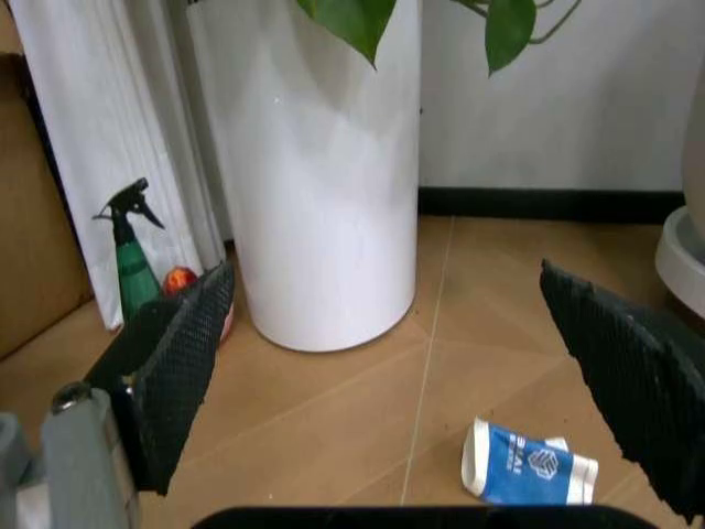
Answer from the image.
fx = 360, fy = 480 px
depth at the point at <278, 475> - 18 inches
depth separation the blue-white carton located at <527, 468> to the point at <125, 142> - 11 inches
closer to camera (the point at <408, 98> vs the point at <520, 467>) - the point at <520, 467>
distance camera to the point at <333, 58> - 18 inches
